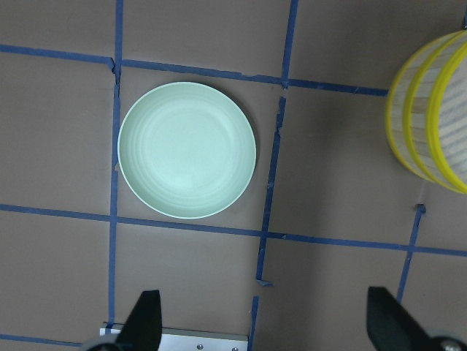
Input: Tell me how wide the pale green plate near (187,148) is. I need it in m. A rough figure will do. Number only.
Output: 0.20
